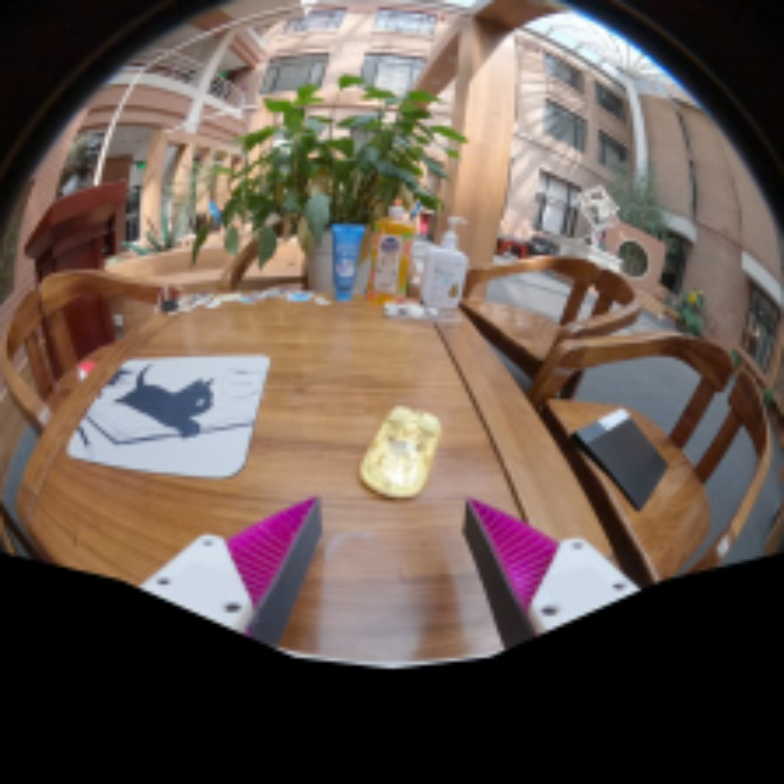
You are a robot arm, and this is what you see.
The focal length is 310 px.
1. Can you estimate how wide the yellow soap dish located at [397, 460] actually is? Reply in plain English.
A grasp on the yellow soap dish located at [397, 460] requires a jaw opening of about 0.057 metres.
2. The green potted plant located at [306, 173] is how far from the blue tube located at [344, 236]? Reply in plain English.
The distance of the blue tube located at [344, 236] from the green potted plant located at [306, 173] is about 0.502 metres.
